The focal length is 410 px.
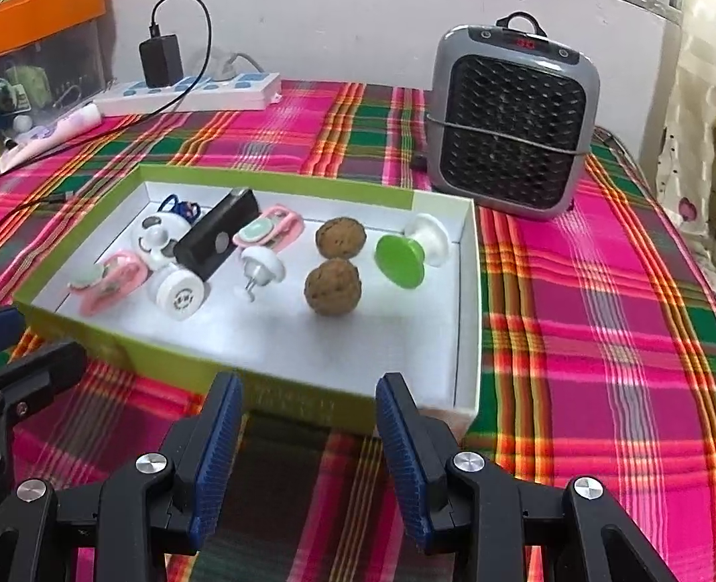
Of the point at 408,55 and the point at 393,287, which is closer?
the point at 393,287

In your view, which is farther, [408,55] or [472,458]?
[408,55]

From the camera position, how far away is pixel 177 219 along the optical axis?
239mm

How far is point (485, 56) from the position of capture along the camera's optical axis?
22.1cm

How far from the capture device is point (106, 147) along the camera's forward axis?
36.7cm

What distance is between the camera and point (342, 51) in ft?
1.73

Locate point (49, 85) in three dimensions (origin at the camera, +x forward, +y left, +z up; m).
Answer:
(0.426, 0.446, 0.307)

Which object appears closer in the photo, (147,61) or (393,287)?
(393,287)

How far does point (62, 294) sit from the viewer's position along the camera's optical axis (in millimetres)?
206

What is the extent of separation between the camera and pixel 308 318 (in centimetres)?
21.7

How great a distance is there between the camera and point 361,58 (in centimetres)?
53.2

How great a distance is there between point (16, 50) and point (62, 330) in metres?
0.50

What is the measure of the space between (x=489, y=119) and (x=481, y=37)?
0.182 ft

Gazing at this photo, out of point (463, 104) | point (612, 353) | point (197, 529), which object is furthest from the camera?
point (463, 104)

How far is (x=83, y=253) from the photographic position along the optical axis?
0.22 metres

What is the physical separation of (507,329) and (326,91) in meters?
0.39

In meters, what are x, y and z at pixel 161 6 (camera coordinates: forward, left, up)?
(0.483, 0.296, 0.453)

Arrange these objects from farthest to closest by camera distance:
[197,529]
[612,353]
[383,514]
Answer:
[612,353] > [383,514] > [197,529]

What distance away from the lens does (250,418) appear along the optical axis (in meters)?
0.17

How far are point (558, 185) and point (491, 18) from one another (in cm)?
36.9

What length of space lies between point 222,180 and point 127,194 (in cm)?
7.4

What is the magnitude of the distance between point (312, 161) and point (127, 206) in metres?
0.15

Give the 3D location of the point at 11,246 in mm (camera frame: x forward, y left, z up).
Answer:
(249, 282, 35)
